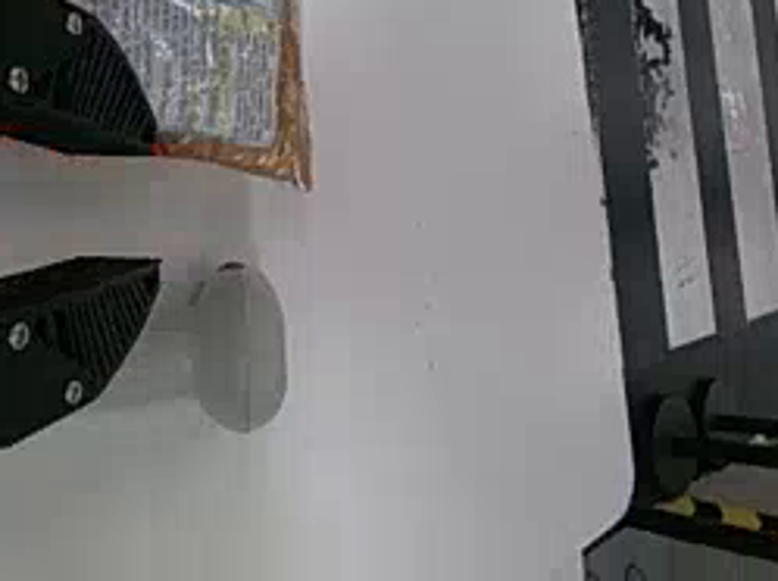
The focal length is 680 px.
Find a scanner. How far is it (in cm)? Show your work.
Pixel: (242, 348)
Endpoints: (239, 263), (239, 432)
Apparent span = 432 - 263 = 169 px
Real span ~ 6.5 cm
Distance from the camera = focal length * real span / apparent span = 680 * 6.5 / 169 = 26.2 cm
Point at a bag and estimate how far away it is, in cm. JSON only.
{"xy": [217, 67], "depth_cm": 28.9}
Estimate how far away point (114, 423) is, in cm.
28.8
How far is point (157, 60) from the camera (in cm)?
26.8
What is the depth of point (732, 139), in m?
2.904
